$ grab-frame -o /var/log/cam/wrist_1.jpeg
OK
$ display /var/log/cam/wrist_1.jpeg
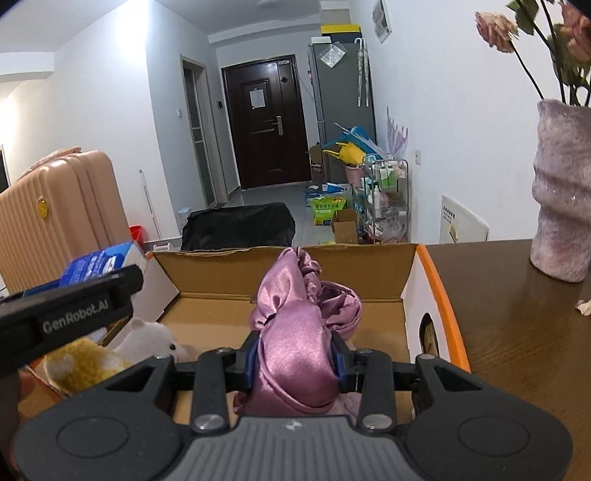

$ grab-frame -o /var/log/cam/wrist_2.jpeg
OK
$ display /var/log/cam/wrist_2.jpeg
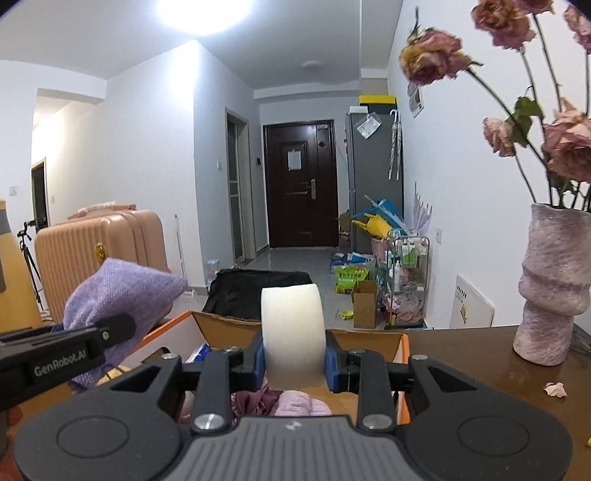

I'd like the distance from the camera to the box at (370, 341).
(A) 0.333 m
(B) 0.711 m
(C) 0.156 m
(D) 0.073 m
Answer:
A
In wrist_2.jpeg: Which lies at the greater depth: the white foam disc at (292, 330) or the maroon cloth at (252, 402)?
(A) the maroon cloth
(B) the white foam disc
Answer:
A
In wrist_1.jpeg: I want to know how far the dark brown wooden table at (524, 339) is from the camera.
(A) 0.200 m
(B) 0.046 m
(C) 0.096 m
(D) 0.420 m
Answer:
A
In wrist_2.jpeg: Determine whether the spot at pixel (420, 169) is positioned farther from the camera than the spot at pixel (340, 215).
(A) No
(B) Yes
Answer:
A
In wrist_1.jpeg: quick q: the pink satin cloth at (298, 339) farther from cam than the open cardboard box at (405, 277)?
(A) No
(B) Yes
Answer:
A
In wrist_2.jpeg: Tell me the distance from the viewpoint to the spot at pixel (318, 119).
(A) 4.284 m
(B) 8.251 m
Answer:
A
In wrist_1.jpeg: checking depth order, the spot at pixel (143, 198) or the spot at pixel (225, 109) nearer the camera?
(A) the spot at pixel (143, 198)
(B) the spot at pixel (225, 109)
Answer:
A
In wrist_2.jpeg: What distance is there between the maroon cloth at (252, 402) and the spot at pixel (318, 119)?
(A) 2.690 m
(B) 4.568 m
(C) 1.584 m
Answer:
B
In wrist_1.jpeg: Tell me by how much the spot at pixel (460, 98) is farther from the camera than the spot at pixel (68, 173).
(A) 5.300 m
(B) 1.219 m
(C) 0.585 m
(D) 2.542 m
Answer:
C
